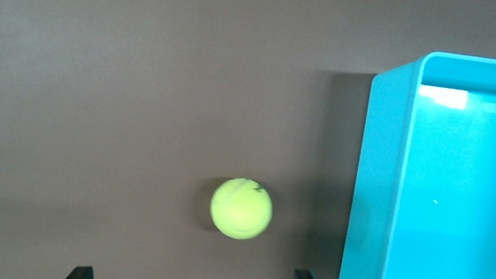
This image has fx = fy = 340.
**Question:** To push the blue bin seen at (420, 261) out of the shot without it ever being centred, should the camera turn right or left?
A) left
B) right
**Answer:** A

**Question:** Suppose the robot wants the blue bin seen at (420, 261) dead centre in its view. Should it rotate the camera left or right?
A) left
B) right
**Answer:** B

